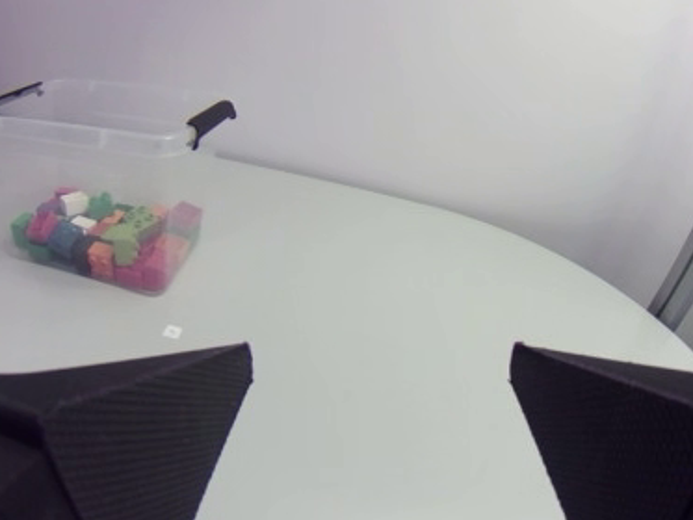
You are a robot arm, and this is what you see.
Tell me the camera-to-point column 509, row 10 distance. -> ~583 millimeters
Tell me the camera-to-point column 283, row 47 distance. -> ~665 millimeters
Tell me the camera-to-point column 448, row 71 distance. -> ~654 millimeters
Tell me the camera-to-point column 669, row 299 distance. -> ~564 millimeters
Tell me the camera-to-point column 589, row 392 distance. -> ~64 millimeters
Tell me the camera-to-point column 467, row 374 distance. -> ~405 millimeters
